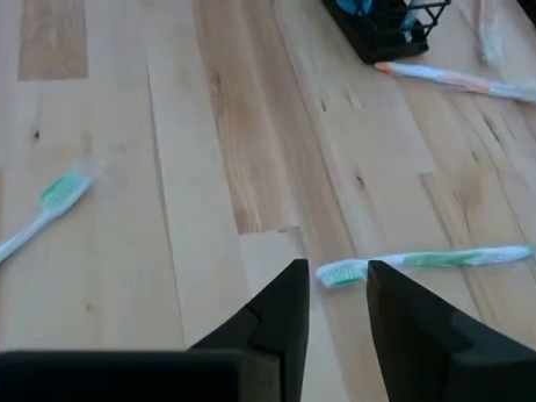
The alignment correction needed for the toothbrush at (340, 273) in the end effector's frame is 14 mm right and 69 mm down.
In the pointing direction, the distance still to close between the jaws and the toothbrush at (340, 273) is 119 mm.
